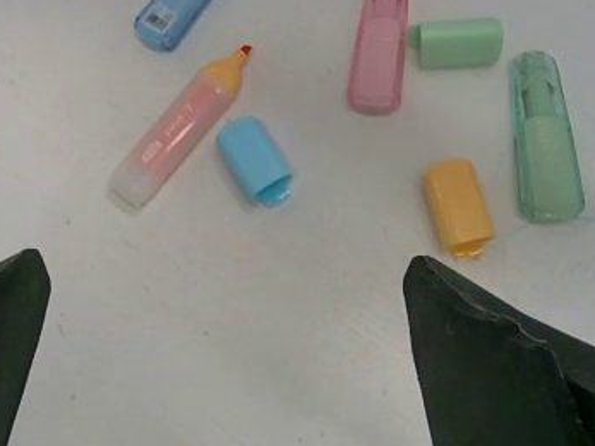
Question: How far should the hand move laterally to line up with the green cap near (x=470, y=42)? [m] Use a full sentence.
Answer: The lateral offset of the green cap near (x=470, y=42) from the gripper fingertips is 0.111 meters to the right.

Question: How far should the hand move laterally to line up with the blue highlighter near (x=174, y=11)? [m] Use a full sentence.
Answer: The lateral offset of the blue highlighter near (x=174, y=11) from the gripper fingertips is 0.038 meters to the left.

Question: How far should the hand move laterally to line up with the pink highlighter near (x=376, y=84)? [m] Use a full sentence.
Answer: The lateral offset of the pink highlighter near (x=376, y=84) from the gripper fingertips is 0.066 meters to the right.

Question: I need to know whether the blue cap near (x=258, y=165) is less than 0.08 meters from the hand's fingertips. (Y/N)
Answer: N

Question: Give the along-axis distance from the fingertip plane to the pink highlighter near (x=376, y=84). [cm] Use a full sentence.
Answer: Along the gripper's pointing direction, the pink highlighter near (x=376, y=84) lies ahead of the fingertips by 17.2 centimeters.

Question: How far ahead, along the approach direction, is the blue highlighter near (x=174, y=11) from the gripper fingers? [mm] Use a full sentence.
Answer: Measured along the approach axis, the fingertips are short of the blue highlighter near (x=174, y=11) by 228 millimeters.

